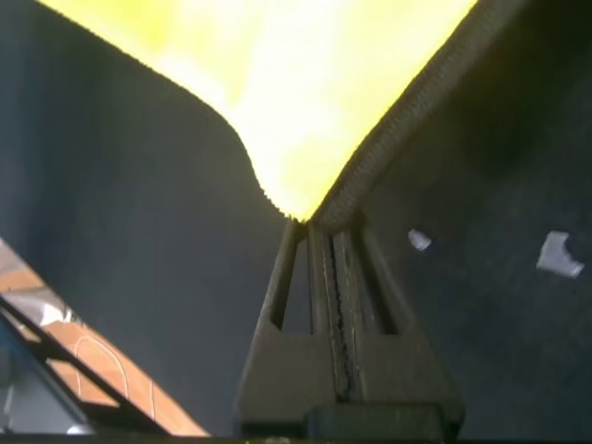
Tell me the distance from the viewpoint to the point at (42, 390). Report lengths in cm. Round it. Write numbers in words.

Thirty-five centimetres

So how far is the yellow towel near (275, 74) from the point at (263, 22)? Report lengths in cm. Round it. Write numbers in words.

Two centimetres

Can you see whether the yellow towel near (275, 74) or the point at (205, 114) is farther from the camera?

The point at (205, 114)

camera to the point at (263, 22) longer than camera to the point at (26, 385)? Reply YES or NO.

NO

How far is the point at (361, 246) from where the picture was taken? Report lengths in cm. Round it. Write numbers in words.

Ten centimetres

Say the depth of the point at (28, 98). Report lengths in cm. Round it. Write numbers in words.

Twenty-nine centimetres

